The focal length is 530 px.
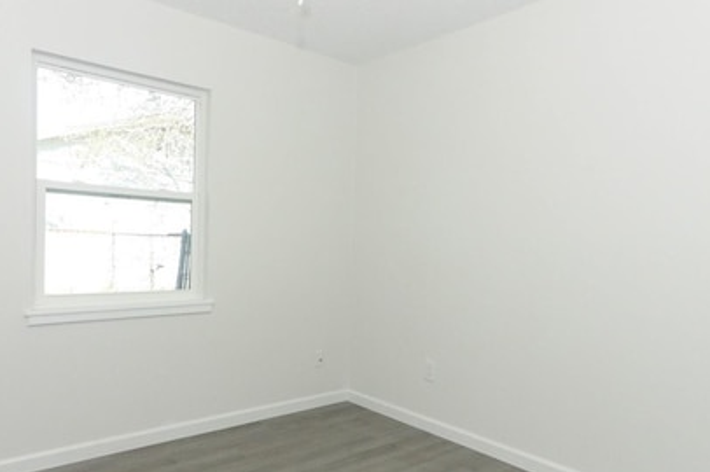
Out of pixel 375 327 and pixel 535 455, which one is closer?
pixel 535 455

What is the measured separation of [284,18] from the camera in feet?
10.9

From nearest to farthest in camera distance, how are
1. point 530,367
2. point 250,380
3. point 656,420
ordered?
point 656,420 < point 530,367 < point 250,380

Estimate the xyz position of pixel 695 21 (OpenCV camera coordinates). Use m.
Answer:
(1.50, -0.94, 2.48)

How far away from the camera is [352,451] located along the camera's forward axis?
3.13 meters

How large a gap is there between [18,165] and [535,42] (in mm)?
2830

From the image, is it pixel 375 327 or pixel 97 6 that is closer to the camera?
pixel 97 6

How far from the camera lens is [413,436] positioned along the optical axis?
3.43 m

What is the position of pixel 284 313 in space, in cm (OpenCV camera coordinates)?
(-51, 56, 376)

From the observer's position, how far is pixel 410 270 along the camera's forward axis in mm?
3740

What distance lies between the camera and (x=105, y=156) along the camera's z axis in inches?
119

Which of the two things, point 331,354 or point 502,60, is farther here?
point 331,354

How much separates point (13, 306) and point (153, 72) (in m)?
1.51

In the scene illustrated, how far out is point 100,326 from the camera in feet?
9.48

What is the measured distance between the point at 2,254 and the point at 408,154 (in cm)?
254

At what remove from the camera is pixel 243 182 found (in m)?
3.53

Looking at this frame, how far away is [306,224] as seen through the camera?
12.8 ft

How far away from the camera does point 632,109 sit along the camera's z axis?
2672 mm

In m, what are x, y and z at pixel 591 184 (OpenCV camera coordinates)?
(1.20, -0.26, 2.81)

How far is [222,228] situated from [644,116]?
2.42 metres

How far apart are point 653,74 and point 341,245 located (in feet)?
7.50

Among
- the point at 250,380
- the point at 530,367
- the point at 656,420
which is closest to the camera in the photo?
the point at 656,420

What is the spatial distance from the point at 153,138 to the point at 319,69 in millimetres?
1367
